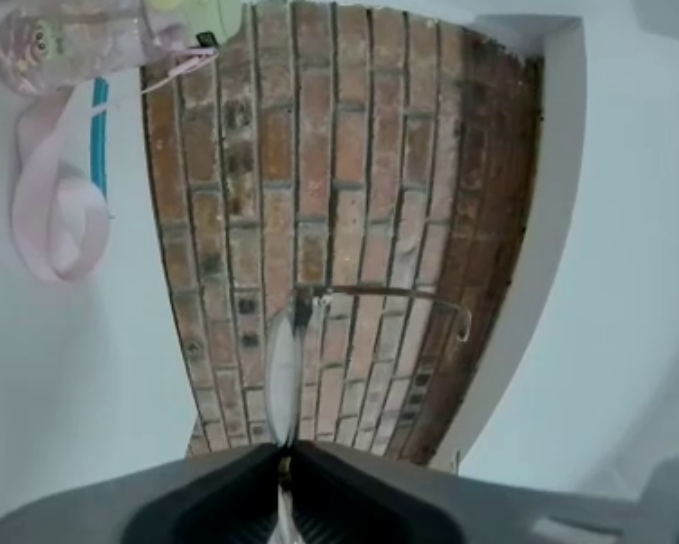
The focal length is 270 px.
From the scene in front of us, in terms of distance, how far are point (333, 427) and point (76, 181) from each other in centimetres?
73.4

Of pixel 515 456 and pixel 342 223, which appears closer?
pixel 342 223

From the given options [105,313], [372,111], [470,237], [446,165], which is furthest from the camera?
[470,237]

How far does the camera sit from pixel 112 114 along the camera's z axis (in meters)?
0.255

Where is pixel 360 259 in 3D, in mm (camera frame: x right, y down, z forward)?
(38, -23, 502)

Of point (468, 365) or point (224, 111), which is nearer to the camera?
point (224, 111)

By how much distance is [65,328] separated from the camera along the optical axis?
0.591 ft

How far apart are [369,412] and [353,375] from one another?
0.156 m

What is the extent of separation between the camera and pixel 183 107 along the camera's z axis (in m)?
0.353

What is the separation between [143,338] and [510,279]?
2.407 ft

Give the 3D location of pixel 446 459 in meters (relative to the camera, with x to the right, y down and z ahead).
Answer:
(0.345, 0.544, 0.693)

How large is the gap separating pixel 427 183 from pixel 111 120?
486 mm

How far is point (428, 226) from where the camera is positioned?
511mm

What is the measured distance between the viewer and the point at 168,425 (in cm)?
38.2

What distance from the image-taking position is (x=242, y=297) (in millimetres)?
474

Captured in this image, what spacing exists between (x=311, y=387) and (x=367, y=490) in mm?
566

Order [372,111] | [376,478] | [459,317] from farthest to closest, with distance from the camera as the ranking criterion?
[459,317], [372,111], [376,478]

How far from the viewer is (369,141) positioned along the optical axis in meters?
0.438

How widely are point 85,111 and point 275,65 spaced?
0.897ft

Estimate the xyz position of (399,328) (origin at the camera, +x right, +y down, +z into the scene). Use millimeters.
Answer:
(131, 117, 576)

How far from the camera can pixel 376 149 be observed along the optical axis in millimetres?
444

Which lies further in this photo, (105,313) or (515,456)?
(515,456)

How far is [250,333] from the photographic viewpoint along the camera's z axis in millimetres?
501
